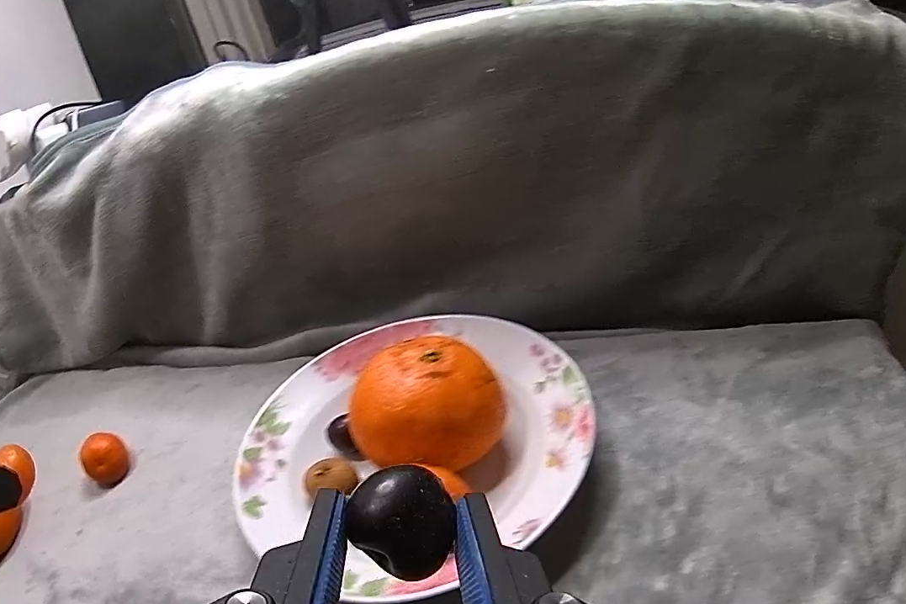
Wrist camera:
Q1. Say which is nearer to the lens: the plate or the plum.
A1. the plum

Q2. From this photo, how wide is the plum?
A2. 2.7 cm

